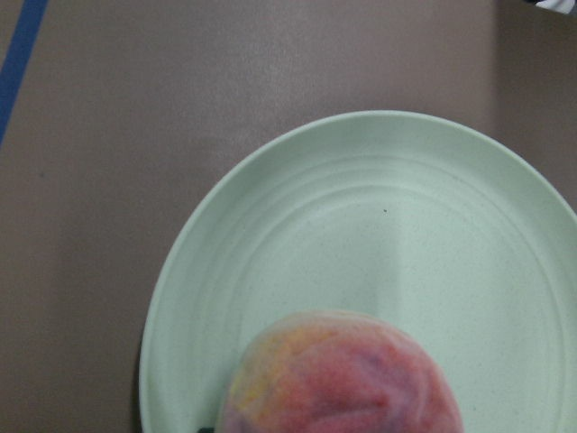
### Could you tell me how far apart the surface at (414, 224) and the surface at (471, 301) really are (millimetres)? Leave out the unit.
51

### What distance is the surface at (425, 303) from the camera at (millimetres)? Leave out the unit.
213

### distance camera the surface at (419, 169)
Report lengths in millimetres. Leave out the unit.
217

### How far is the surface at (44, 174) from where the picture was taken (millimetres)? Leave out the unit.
188

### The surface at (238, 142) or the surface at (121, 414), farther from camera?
surface at (238, 142)

